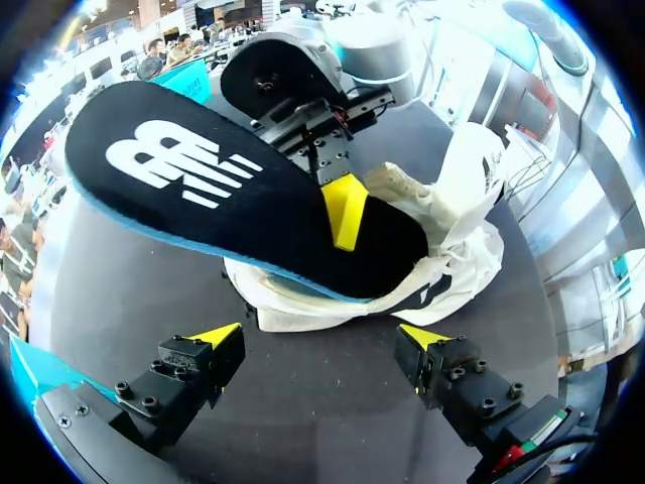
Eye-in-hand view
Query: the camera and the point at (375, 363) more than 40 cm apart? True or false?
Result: false
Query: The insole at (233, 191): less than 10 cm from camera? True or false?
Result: true
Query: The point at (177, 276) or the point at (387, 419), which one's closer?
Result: the point at (387, 419)
